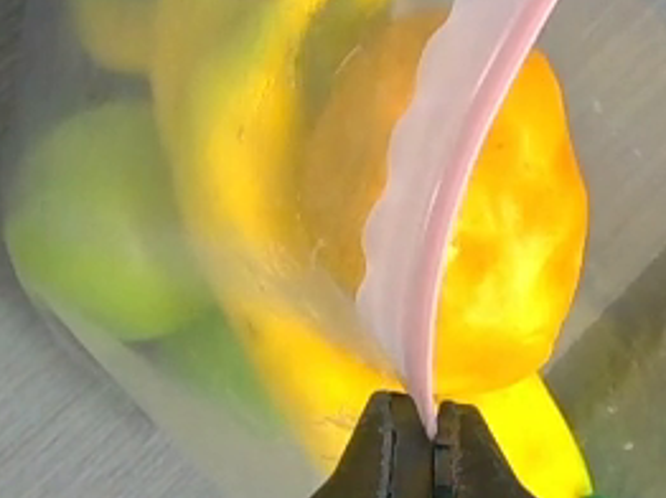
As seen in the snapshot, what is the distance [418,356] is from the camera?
0.13 metres

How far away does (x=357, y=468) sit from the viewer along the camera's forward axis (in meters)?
0.11

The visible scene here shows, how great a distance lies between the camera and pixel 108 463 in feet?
1.43

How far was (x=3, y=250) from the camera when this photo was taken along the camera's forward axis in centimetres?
41.0

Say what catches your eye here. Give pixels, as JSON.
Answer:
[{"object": "pink zipper", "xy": [486, 92]}, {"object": "green fruit", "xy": [102, 219]}]

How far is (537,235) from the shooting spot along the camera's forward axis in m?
0.21

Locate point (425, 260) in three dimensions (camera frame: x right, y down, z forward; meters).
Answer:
(0.012, 0.001, 0.123)

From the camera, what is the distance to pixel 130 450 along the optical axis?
44.0 centimetres

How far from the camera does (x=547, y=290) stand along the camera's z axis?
218 mm

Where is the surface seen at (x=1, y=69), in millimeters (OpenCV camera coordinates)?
(-125, -68, 399)

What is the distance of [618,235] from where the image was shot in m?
0.53
